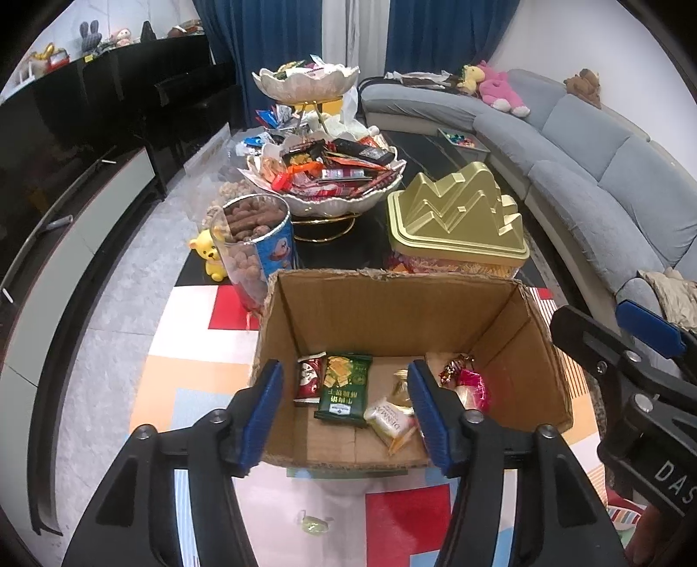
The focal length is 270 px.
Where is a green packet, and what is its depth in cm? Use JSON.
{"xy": [343, 387], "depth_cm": 27.5}
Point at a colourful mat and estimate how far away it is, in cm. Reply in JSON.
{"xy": [204, 305], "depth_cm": 37.8}
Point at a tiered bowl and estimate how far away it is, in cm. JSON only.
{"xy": [324, 174], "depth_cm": 38.4}
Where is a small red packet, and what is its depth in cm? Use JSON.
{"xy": [308, 378], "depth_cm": 28.7}
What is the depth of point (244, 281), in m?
0.314
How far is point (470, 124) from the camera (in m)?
1.388
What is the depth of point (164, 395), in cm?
28.8
